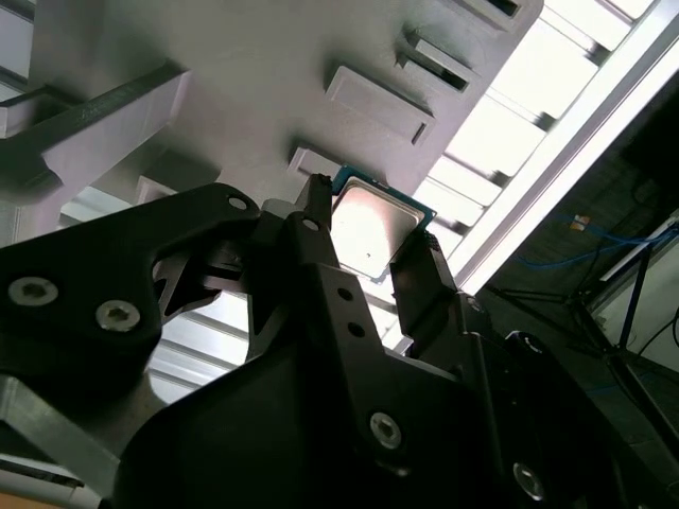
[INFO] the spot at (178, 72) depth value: 0.214 m
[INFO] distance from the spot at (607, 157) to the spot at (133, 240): 1.319 m
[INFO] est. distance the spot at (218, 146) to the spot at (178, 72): 0.043 m
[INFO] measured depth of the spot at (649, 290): 1.199 m
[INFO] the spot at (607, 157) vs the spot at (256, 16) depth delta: 0.920 m
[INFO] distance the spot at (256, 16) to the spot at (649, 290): 1.387 m
